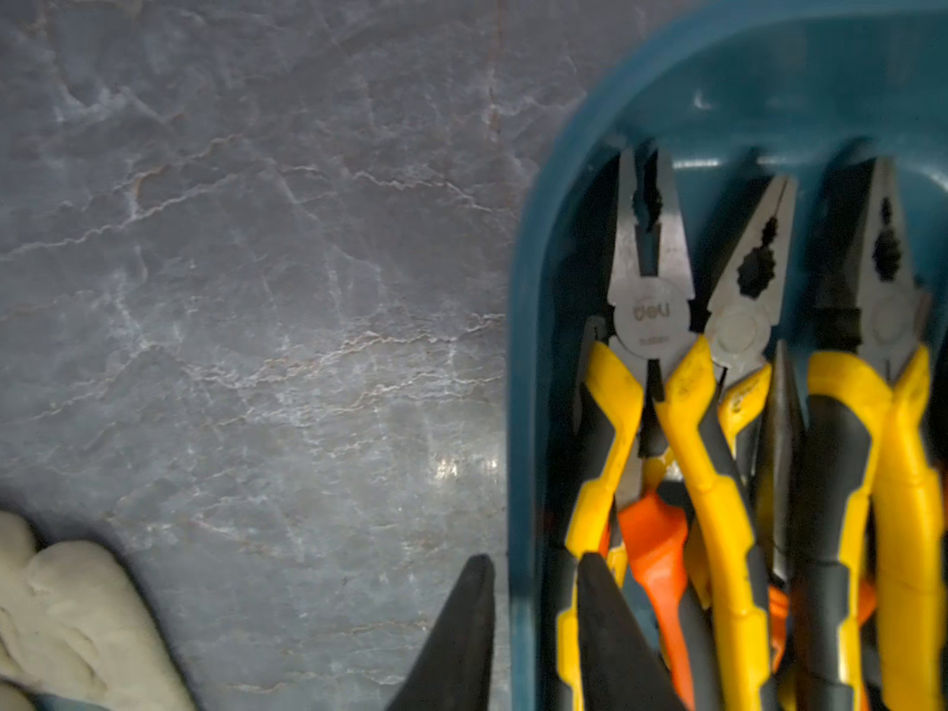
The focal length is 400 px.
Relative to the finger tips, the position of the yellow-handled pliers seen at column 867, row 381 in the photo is higher.
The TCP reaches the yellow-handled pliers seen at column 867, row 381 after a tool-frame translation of 3.8 inches right, 1.1 inches up and 1.4 inches forward.
